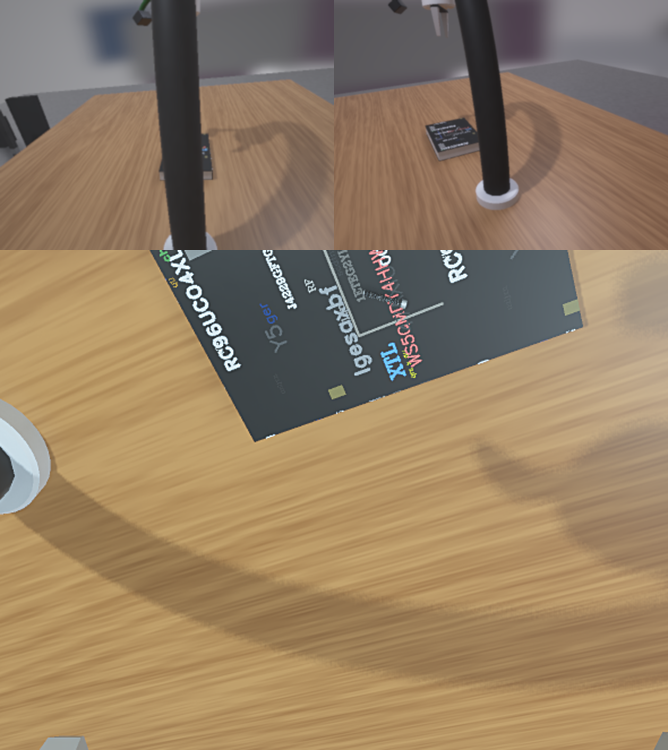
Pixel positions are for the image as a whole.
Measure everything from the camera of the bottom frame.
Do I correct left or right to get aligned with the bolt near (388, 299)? Right
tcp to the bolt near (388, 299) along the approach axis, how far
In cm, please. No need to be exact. Approximately 27 cm
